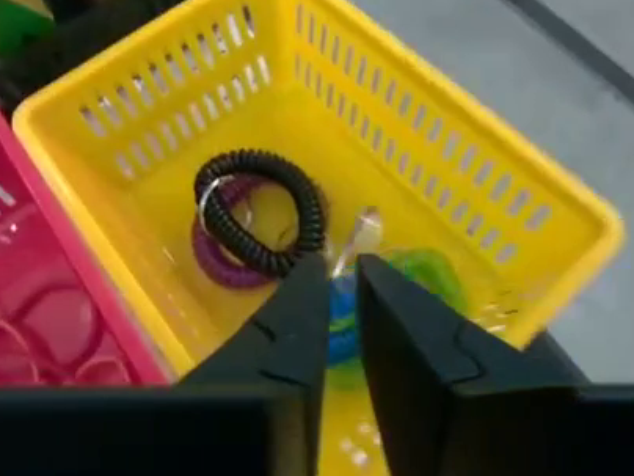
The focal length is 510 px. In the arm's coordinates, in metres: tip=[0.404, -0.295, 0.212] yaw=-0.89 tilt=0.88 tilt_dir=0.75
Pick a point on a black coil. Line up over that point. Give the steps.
Black coil: at (261, 200)
Going straight down, the gripper lands at: (352, 364)
Offset right in the image ~ -0.033 m
Offset up in the image ~ 0.064 m
Image right, in the arm's axes = (cos(yaw), sin(yaw)) = (cos(-0.89), sin(-0.89)) = (0.629, -0.777)
Image up, in the arm's axes = (-sin(yaw), cos(yaw)) = (0.777, 0.629)
Move = offset right * image right + offset up * image up = -0.033 * (0.629, -0.777) + 0.064 * (0.777, 0.629) = (0.029, 0.066) m
Target = tip + move = (0.404, -0.295) + (0.029, 0.066) = (0.433, -0.229) m
Distance to move = sqrt(0.029**2 + 0.066**2) = 0.072 m
Lined up before moving (within 0.02 m)? 0.072 >= 0.02, so no
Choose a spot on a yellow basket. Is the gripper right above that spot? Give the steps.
Yellow basket: at (462, 153)
Going straight down, the gripper lands at: (352, 364)
Offset right in the image ~ 0.039 m
Offset up in the image ~ 0.057 m
Image right, in the arm's axes = (cos(yaw), sin(yaw)) = (cos(-0.89), sin(-0.89)) = (0.629, -0.777)
Image up, in the arm's axes = (-sin(yaw), cos(yaw)) = (0.777, 0.629)
Move = offset right * image right + offset up * image up = 0.039 * (0.629, -0.777) + 0.057 * (0.777, 0.629) = (0.069, 0.006) m
Target = tip + move = (0.404, -0.295) + (0.069, 0.006) = (0.473, -0.289) m
Distance to move = sqrt(0.069**2 + 0.006**2) = 0.069 m
Lined up (within 0.02 m)? 0.069 >= 0.02, so no
